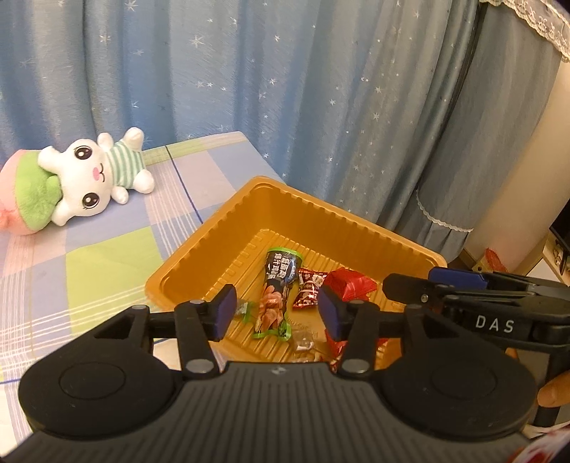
Question: Checking: how far is the gold plastic tray @ 228,228 from the point at 274,327 in millimetres? Leave out the unit.
Answer: 124

Question: Need depth of the small dark-red sachet @ 307,289 from the camera. Measure in millimetres. Leave out the unit.
Answer: 294

Question: How do the white plush bunny @ 96,171 and the dark green-edged packet @ 278,291 compare, which is closer to the camera?
Answer: dark green-edged packet

Question: what depth is the checked tablecloth @ 89,256 at
Measure in millimetres. Leave out the unit.
Answer: 305

Question: Work out whether the gold plastic tray @ 228,228 or the point at 345,167 is the more distant one.
Answer: point at 345,167

Question: Which is at less depth: the point at 274,327 or the point at 361,31?
Answer: point at 274,327

Question: is the point at 218,271 nearer to camera compared to the blue star curtain @ 320,89
Write 1 for yes and 0 for no.
Answer: 1

